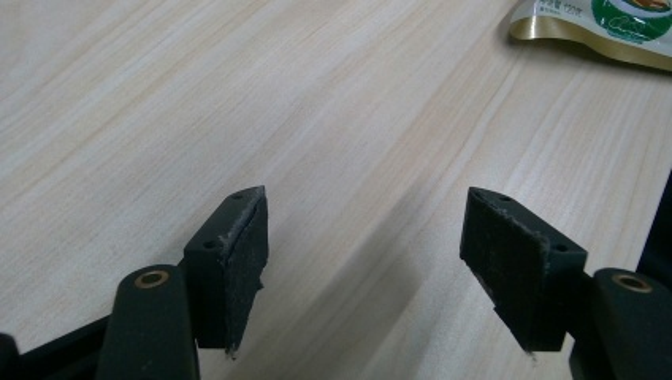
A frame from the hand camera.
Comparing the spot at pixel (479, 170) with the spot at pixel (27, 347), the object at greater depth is the spot at pixel (479, 170).
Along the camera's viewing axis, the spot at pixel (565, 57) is 0.168m out.
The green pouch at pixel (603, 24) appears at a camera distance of 0.159m.
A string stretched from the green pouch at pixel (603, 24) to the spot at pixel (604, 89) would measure 0.030m.
